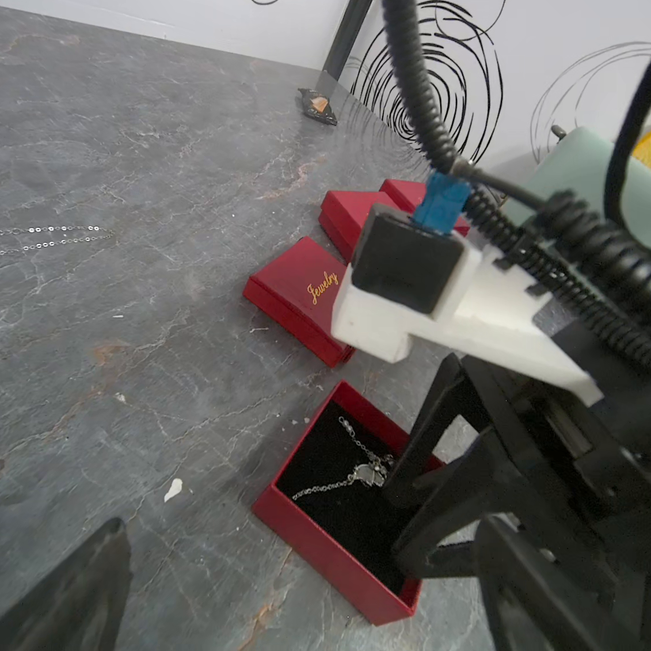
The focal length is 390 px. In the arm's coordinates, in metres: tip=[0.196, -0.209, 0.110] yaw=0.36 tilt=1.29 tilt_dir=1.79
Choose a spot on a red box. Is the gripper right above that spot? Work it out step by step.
Red box: pixel (291, 289)
Going straight down, the gripper lands at: (196, 611)
Offset right in the picture ≈ 0.031 m
Offset up in the picture ≈ 0.182 m
Picture right, in the arm's axes = (cos(yaw), sin(yaw)) = (cos(0.36), sin(0.36)) = (0.936, 0.352)
Picture up, in the arm's axes = (-sin(yaw), cos(yaw)) = (-0.352, 0.936)
Move = offset right × picture right + offset up × picture up = 0.031 × (0.936, 0.352) + 0.182 × (-0.352, 0.936) = (-0.035, 0.181) m
New position = tip + move = (0.196, -0.209) + (-0.035, 0.181) = (0.161, -0.028) m
Length of the move = √((-0.035)² + 0.181²) = 0.184 m
Lined up (within 0.02 m)? 0.184 ≥ 0.02, so no
